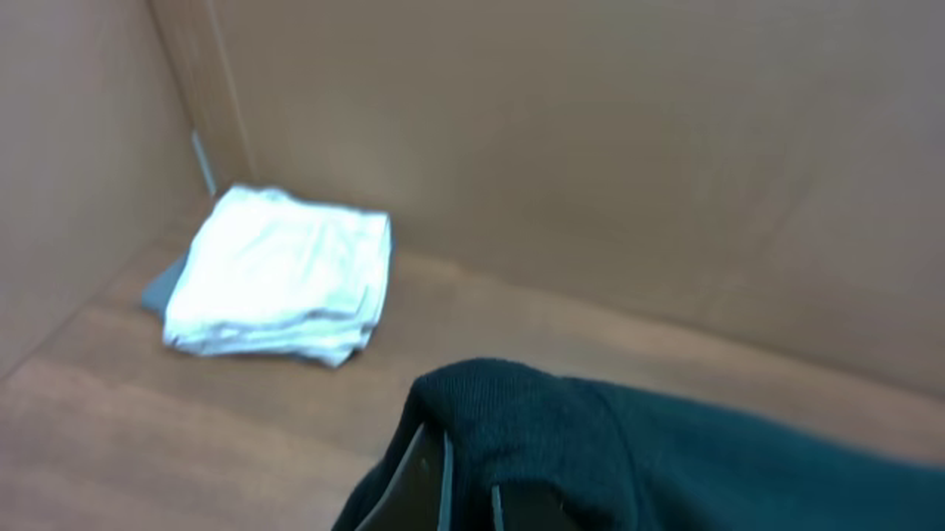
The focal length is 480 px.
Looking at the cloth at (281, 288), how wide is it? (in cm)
27.6
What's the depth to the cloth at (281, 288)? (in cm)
67.1
